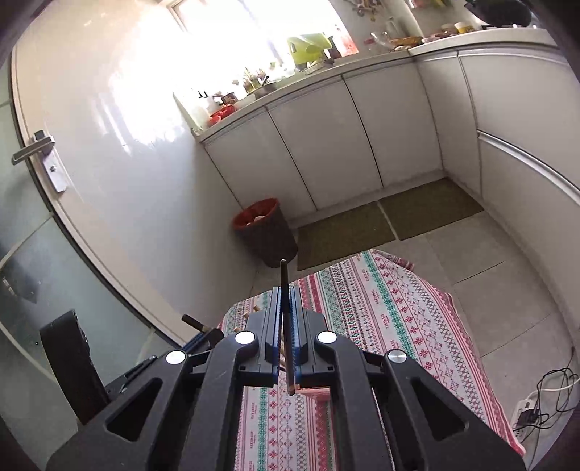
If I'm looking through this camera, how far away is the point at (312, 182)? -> That's 45.5 inches.
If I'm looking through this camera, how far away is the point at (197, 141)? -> That's 40.4 inches.
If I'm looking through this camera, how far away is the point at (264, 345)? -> That's 3.0 inches.
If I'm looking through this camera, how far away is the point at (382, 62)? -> That's 28.6 inches.
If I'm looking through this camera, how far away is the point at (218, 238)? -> That's 38.7 inches.
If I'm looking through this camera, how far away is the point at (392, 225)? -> That's 39.5 inches.
